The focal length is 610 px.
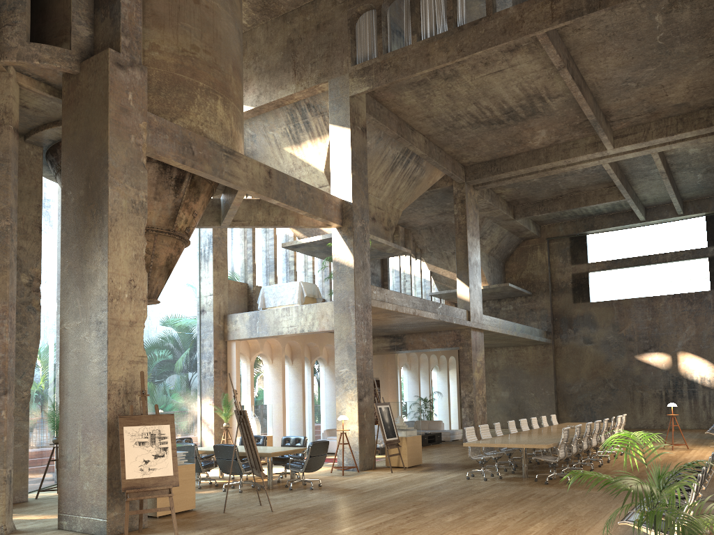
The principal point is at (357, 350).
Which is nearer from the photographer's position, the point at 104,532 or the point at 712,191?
the point at 104,532

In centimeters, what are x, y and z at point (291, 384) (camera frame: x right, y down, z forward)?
(-209, 110, 1942)

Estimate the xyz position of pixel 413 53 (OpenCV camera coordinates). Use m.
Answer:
(1.25, -6.60, 13.60)

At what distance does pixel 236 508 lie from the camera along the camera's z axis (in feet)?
31.3

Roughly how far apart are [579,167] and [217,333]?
493 inches

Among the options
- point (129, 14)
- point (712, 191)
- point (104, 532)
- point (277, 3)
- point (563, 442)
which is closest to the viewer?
point (104, 532)

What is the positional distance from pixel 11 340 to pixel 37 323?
2.56 metres

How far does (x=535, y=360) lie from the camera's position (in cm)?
2831

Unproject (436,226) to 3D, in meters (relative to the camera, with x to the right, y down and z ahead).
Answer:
(3.36, -5.27, 25.98)

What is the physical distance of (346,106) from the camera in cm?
1452

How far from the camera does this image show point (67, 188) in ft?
28.3

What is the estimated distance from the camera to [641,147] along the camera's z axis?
18.1m

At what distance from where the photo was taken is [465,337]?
20.4 meters

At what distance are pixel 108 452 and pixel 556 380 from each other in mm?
23661

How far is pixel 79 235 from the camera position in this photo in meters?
8.41

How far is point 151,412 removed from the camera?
5058 cm

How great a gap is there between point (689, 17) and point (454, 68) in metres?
4.91

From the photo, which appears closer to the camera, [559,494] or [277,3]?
[559,494]

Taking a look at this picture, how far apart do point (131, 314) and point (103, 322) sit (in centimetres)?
39

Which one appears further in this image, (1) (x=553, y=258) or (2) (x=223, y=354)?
(1) (x=553, y=258)

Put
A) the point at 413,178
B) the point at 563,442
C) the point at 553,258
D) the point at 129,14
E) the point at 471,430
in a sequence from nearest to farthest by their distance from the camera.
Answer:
1. the point at 129,14
2. the point at 563,442
3. the point at 471,430
4. the point at 413,178
5. the point at 553,258

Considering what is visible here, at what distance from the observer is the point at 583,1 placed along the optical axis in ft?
38.1

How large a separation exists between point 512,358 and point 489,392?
6.58 ft
